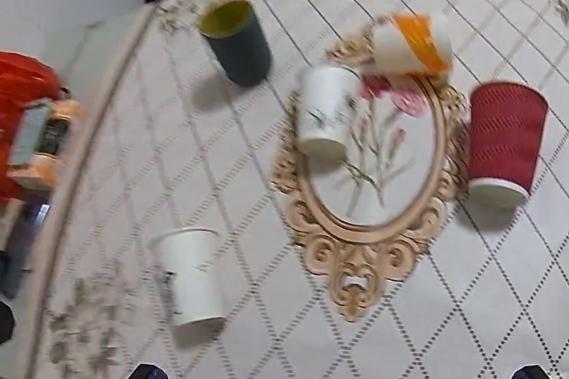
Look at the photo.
Operator: If I stand where the camera is, which way do I move my hand to go from the red ribbed cup at (507, 111) to the dark green cup at (231, 27), right or left?
Options: right | left
Robot: left
Operator: Project the centers of the red ribbed cup at (507, 111) and the dark green cup at (231, 27) onto the image's horizontal axis. Which end of the resulting interval, left or right, comes from the red ribbed cup at (507, 111)?
Options: right | left
Robot: right
Operator: If y grows downward from the top of the photo, does the white paper cup at (332, 87) have a smaller y than the dark green cup at (231, 27)?
Options: no | yes
Robot: no
